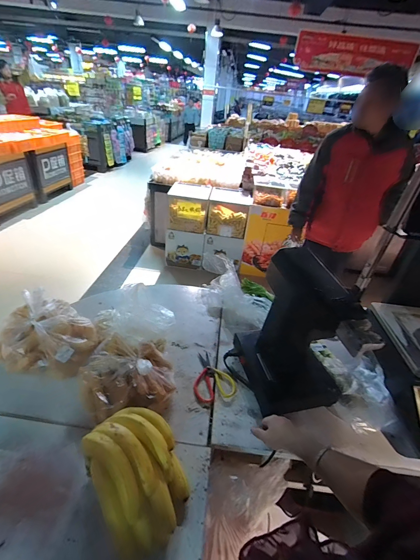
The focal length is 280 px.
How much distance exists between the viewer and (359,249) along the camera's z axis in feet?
6.198

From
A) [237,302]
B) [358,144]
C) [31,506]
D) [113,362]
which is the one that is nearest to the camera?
[31,506]

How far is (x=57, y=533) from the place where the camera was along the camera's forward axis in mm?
503

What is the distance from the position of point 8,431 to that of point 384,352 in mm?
975

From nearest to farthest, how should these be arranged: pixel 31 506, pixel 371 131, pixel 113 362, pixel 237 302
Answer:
pixel 31 506 → pixel 113 362 → pixel 237 302 → pixel 371 131

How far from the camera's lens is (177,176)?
9.129 ft

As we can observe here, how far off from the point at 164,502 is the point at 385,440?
21.36 inches

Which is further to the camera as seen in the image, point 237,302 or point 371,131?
point 371,131

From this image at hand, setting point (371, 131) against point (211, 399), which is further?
point (371, 131)

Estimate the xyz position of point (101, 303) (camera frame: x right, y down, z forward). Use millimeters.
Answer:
(-416, 89, 1067)

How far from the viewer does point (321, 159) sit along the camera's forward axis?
4.967ft

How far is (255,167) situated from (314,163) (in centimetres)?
114.0

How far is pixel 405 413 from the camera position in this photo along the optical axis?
709 mm

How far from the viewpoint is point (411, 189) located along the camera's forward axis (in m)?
0.357

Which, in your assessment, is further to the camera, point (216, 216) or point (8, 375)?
point (216, 216)

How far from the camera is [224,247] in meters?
2.829

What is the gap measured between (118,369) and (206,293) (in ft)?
1.629

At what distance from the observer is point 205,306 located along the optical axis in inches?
42.91

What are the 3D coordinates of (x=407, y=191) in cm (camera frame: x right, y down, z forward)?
(25.9, -11.6, 36.6)

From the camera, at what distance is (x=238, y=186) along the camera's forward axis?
2719mm

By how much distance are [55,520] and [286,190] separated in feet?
8.342

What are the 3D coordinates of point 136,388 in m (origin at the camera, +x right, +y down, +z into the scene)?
(-0.179, 0.265, 0.680)

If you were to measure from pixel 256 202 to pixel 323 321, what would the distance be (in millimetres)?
2187
